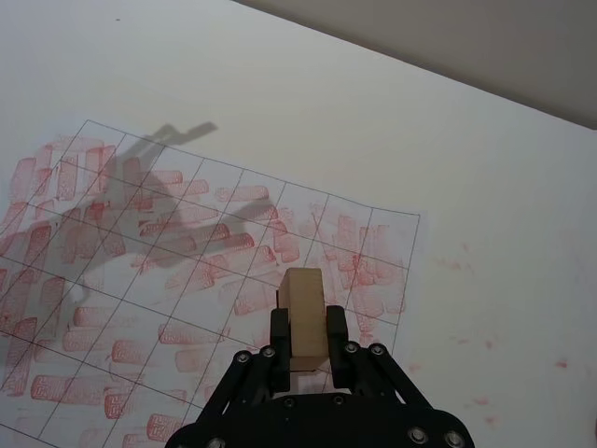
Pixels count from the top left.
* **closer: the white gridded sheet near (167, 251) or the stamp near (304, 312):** the stamp
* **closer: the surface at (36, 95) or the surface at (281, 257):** the surface at (281, 257)
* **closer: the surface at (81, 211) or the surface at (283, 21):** the surface at (81, 211)
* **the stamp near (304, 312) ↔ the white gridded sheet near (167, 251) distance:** 116 mm
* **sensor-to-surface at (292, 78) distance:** 312 mm
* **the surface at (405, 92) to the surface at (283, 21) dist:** 138 mm
